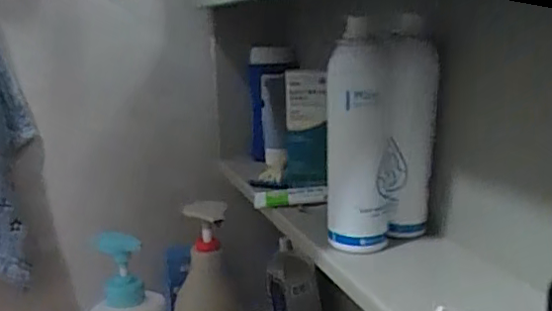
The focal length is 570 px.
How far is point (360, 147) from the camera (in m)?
0.406
